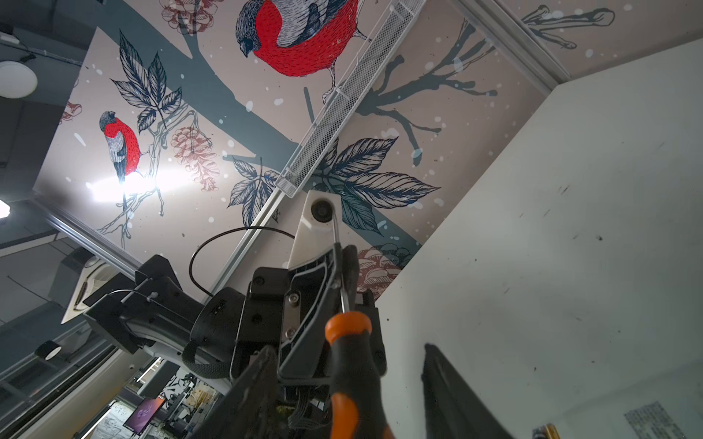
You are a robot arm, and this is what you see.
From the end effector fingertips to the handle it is 2.1cm.
